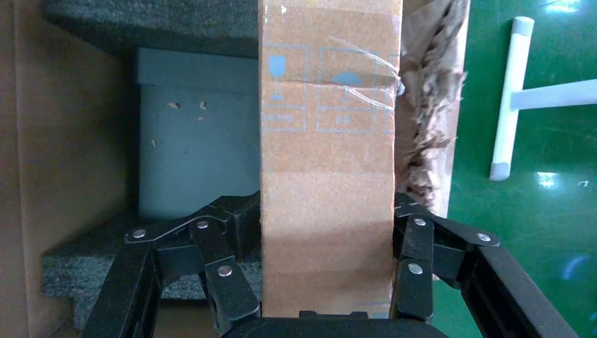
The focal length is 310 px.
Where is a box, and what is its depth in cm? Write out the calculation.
Position in the image: (327, 140)
Endpoints: (261, 158), (392, 158)
Apparent size = 392 - 261 = 131 px
Actual size ≈ 5.0 cm
Depth = focal length * actual size / apparent size = 310 * 5.0 / 131 = 11.8 cm
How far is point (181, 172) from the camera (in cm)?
37.9
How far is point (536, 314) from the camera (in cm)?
7.7
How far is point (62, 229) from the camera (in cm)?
30.6
